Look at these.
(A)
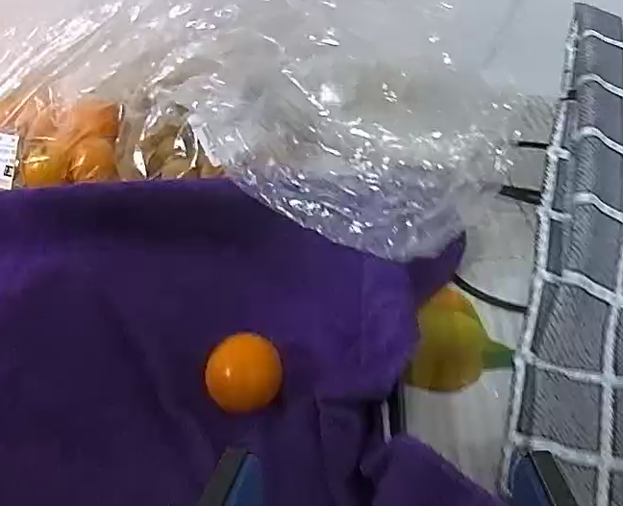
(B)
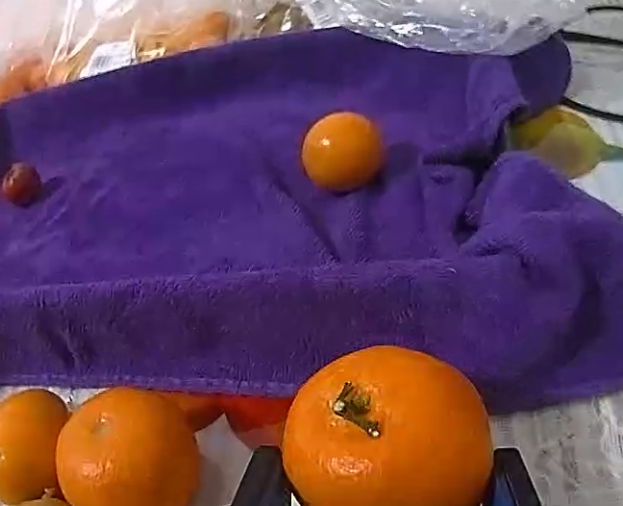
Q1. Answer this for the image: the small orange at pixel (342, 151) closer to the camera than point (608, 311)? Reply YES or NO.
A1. NO

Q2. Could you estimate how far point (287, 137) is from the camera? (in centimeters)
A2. 28.8 centimeters

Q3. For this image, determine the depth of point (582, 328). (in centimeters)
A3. 14.2 centimeters

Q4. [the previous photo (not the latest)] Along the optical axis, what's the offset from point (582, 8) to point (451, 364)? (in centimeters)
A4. -6.8 centimeters

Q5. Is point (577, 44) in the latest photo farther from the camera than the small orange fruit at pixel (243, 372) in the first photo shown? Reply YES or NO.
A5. YES

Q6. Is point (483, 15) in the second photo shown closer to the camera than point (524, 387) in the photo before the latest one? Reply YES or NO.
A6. NO

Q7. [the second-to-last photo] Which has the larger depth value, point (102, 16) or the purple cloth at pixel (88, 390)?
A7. point (102, 16)

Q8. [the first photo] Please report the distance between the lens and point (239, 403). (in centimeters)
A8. 23.4 centimeters

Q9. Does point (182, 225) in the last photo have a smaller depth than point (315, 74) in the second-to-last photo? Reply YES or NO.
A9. YES

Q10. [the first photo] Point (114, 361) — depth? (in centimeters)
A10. 26.9 centimeters

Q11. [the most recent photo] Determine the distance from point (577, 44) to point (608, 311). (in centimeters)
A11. 23.6 centimeters

